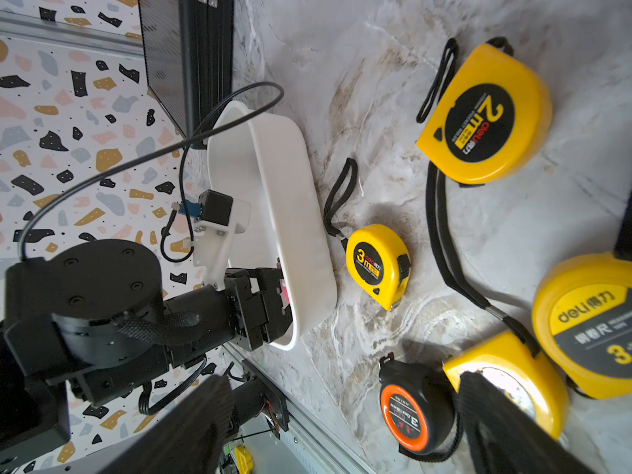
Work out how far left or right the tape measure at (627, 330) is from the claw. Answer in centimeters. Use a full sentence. The arm's lateral step to align the jaws with the tape measure at (627, 330) is 11.4 cm to the right.
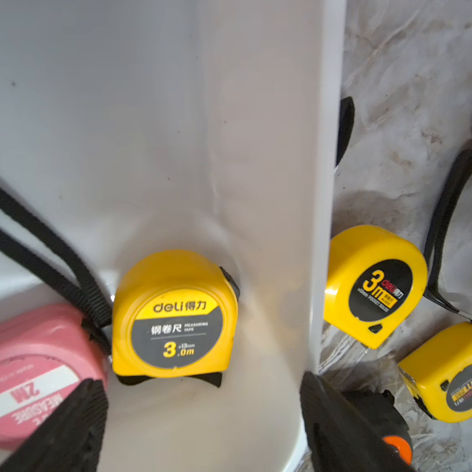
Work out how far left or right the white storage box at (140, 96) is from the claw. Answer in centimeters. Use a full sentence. The arm's lateral step to align the jaws with the white storage box at (140, 96) is 2.6 cm to the left.
